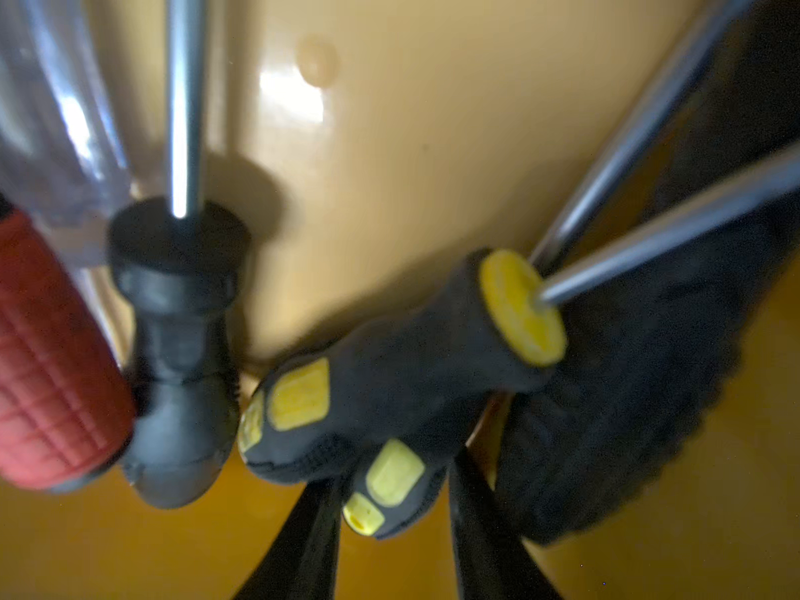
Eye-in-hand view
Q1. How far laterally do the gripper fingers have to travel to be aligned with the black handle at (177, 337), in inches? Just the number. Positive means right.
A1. -1.6

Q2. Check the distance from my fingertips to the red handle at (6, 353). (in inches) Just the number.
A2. 3.3

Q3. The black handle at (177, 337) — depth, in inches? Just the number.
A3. 2.6

